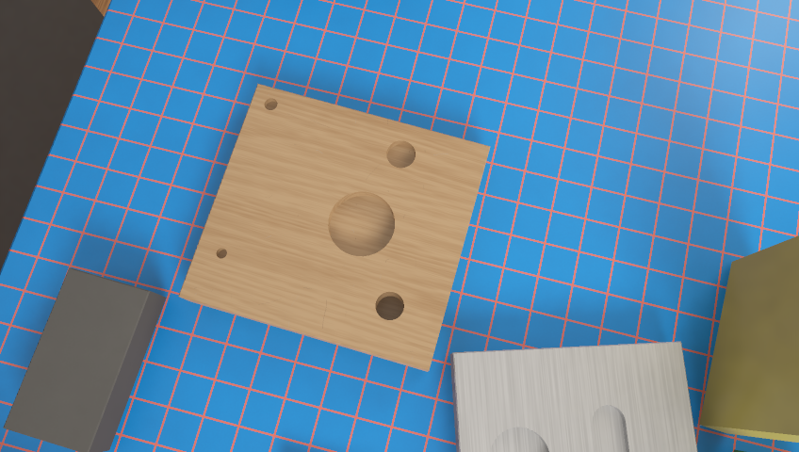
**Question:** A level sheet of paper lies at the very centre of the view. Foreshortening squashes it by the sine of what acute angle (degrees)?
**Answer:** 76°

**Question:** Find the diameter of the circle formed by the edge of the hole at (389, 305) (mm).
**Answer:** 13mm

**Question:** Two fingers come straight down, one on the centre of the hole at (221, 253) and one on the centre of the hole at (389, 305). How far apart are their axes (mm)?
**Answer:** 83mm

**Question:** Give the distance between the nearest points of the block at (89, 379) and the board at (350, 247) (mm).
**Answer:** 12mm

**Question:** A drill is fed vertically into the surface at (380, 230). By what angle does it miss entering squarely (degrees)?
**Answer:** 0°

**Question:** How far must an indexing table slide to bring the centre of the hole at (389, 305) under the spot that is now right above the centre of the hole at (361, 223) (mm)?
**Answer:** 42mm

